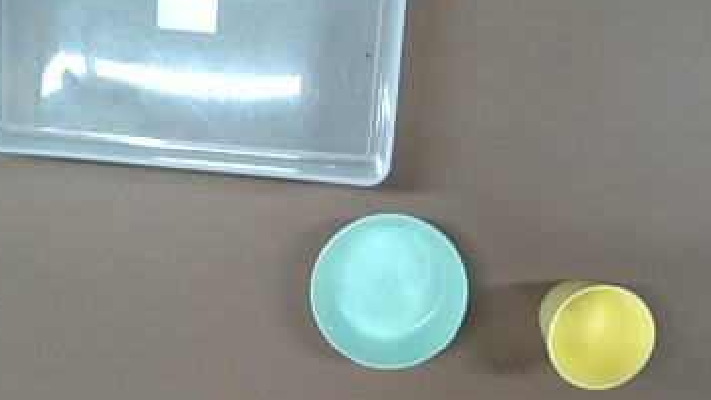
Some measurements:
Disregarding distance from the camera, which is smaller: the mint-green bowl at (389, 276) or the white label?
1: the mint-green bowl
2: the white label
Answer: 2: the white label
In the photo, compared with the mint-green bowl at (389, 276), is the white label down or up?
1: up
2: down
Answer: 1: up
Which way must the white label move to reach the mint-green bowl at (389, 276), left or right?
1: left
2: right
Answer: 2: right
Which is it in the photo: is the yellow cup to the left or to the right of the white label?
1: right
2: left
Answer: 1: right
With the white label as the reference, is the yellow cup down or up on screen?
1: down
2: up
Answer: 1: down
